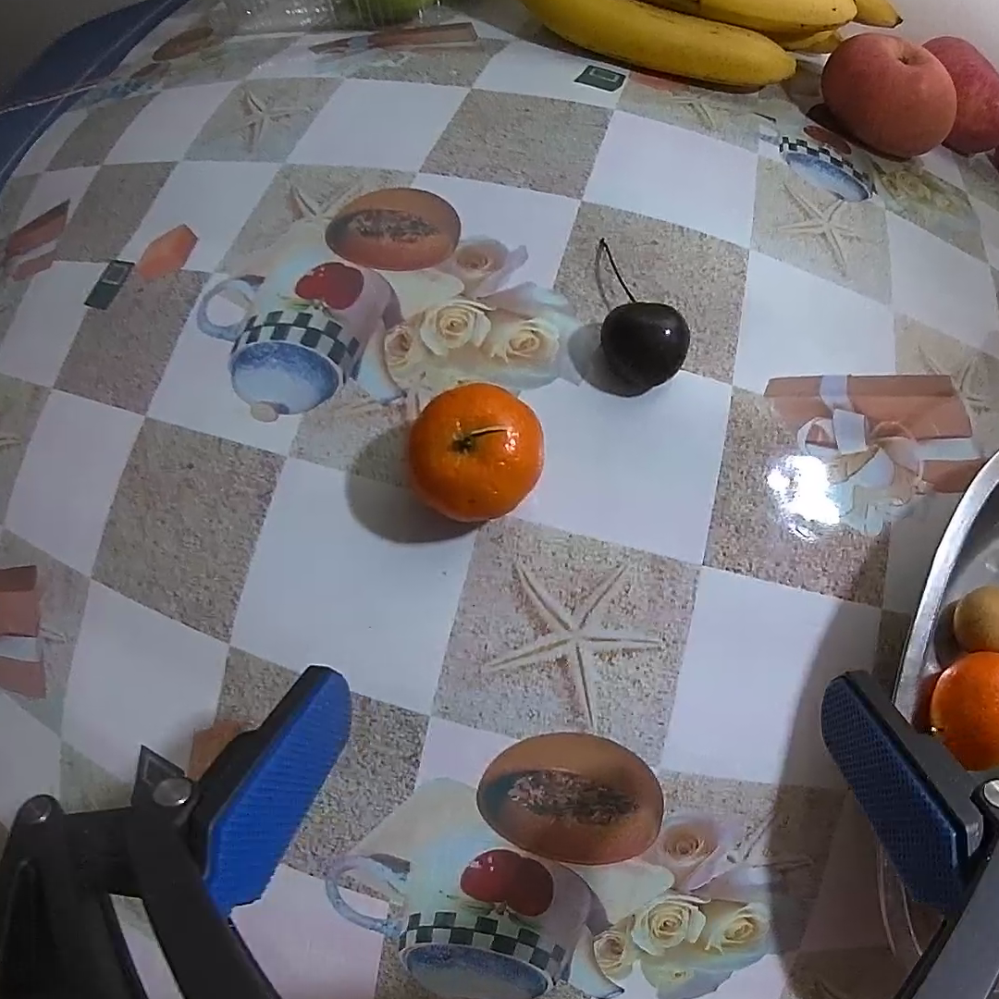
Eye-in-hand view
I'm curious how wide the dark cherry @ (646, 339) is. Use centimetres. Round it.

3 cm

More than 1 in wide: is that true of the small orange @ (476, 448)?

yep

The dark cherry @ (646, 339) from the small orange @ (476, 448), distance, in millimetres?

62 mm

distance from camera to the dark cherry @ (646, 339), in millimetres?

164 mm

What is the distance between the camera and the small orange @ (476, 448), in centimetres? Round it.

14 cm

